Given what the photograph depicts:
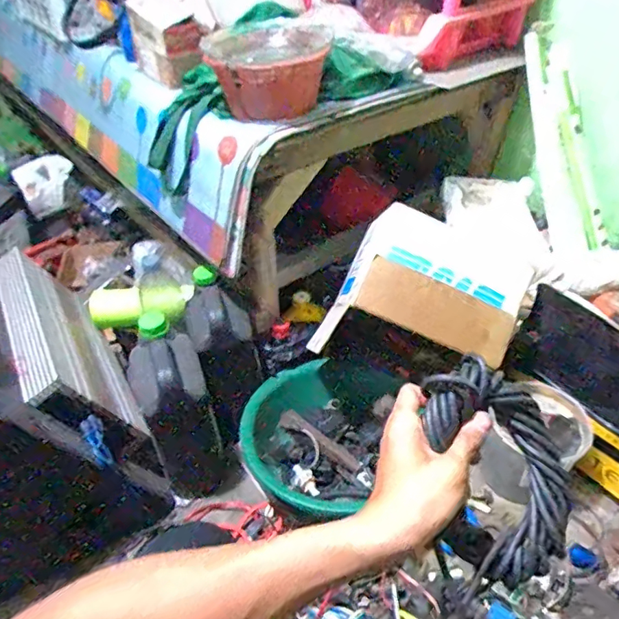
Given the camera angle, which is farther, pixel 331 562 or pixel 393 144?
pixel 393 144

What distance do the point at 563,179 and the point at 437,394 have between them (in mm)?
833

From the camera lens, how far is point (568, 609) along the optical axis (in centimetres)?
77.1

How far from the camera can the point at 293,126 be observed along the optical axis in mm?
760

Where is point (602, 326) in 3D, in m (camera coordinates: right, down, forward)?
(0.526, 0.031, 0.875)

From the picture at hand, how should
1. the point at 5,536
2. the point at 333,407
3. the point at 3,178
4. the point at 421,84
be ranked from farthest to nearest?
the point at 3,178 → the point at 333,407 → the point at 421,84 → the point at 5,536

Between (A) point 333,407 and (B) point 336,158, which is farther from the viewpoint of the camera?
(A) point 333,407

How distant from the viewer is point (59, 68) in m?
1.166

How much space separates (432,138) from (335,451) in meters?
0.656

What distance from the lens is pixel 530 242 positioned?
107.5cm

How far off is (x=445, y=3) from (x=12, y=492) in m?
1.070

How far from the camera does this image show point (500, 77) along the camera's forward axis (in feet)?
3.236

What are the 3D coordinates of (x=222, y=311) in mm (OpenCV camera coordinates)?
(-161, 4, 896)

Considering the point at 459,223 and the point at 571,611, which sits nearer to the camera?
the point at 571,611

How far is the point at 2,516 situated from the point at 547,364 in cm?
95.6

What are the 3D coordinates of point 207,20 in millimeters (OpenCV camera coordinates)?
(-193, -548, 927)

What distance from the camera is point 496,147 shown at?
3.637 ft

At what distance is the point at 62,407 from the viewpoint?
739 mm

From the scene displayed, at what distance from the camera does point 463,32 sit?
910 millimetres

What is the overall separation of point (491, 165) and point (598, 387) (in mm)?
541

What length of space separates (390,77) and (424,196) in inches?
12.08

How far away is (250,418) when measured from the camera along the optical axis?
0.929 metres

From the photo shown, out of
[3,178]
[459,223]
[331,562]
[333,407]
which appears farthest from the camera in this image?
[3,178]
